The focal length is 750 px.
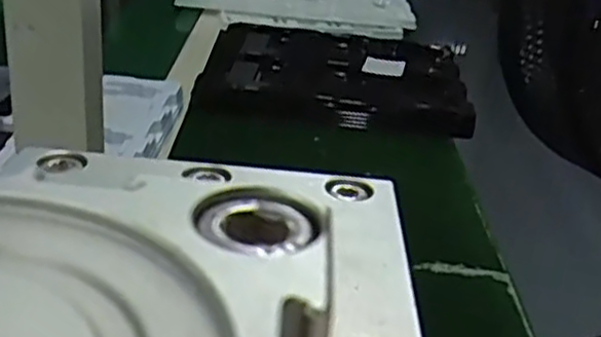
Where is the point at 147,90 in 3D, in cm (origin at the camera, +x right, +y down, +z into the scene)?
(-16.7, -8.5, 82.6)

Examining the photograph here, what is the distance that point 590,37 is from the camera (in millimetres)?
534

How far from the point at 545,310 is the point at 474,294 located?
0.78 m

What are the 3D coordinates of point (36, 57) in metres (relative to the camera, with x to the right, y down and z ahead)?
(-0.141, -0.059, 0.405)

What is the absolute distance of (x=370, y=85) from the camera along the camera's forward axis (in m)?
0.92

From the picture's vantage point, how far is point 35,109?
0.41 metres

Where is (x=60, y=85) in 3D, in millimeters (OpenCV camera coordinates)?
(-130, -45, 411)

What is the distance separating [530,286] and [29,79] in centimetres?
103.4

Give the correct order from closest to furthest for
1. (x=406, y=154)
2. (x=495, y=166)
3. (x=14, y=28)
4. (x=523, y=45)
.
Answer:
(x=14, y=28)
(x=523, y=45)
(x=406, y=154)
(x=495, y=166)

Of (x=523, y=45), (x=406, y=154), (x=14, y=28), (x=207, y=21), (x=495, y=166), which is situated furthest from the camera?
(x=207, y=21)

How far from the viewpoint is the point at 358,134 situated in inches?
32.41

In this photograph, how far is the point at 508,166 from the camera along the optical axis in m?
1.07

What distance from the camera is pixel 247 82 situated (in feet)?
2.94

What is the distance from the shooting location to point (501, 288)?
0.58m

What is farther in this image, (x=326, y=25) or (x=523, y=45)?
(x=326, y=25)

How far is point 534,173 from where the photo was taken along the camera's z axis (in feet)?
3.50

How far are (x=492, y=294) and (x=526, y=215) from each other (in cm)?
60.5

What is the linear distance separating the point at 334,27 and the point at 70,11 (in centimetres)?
85.3

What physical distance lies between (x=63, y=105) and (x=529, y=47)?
0.34 meters

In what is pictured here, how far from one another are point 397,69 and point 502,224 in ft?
1.16

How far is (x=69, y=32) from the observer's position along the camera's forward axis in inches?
15.79

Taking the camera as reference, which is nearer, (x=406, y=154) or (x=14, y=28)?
(x=14, y=28)

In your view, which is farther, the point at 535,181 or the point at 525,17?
the point at 535,181
